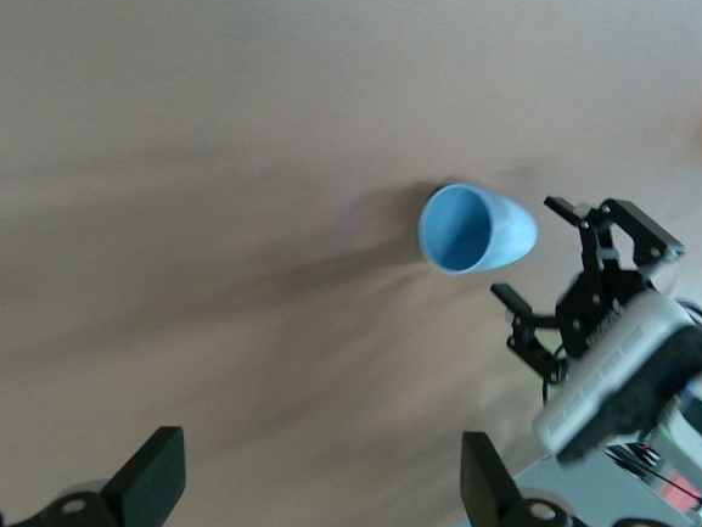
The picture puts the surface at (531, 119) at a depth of 466 millimetres.
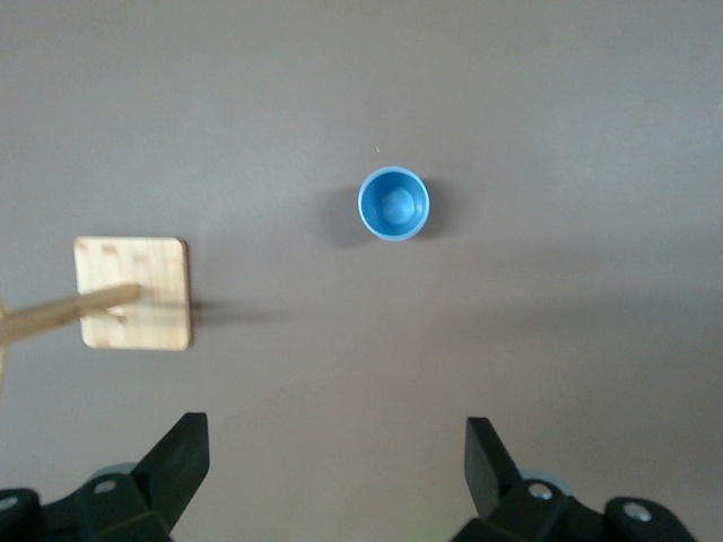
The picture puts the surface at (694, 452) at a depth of 604 millimetres.
